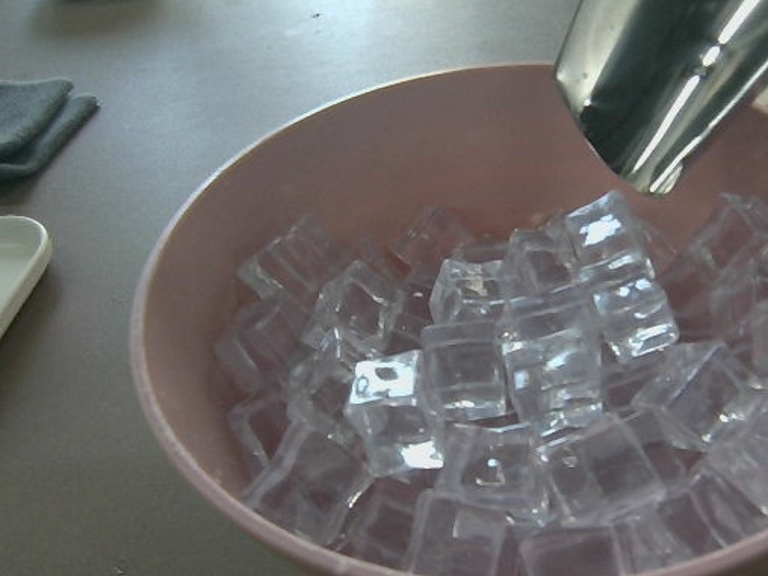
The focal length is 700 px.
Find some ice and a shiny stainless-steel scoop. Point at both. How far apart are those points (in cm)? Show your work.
Ice: at (396, 416), depth ~ 18.4 cm
Shiny stainless-steel scoop: at (665, 53), depth ~ 19.3 cm
Offset in the image plane ~ 12.3 cm
Depth offset = 19.3 - 18.4 = 0.9 cm
Distance = sqrt(offset in the image plane**2 + depth offset**2) = sqrt(12.3**2 + 0.9**2) = 12.3 cm
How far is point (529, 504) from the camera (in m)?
0.168
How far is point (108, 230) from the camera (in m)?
0.369
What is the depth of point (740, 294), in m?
0.225
